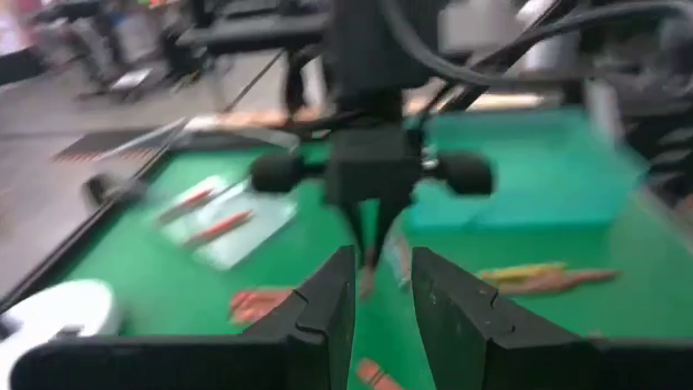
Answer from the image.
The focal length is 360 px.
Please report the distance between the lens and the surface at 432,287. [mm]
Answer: 84
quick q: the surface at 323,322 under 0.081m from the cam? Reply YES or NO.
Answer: YES
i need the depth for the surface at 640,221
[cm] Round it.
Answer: 40
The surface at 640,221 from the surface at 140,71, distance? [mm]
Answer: 4621
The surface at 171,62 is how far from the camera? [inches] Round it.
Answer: 148
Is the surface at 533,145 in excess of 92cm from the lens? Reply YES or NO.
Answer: NO
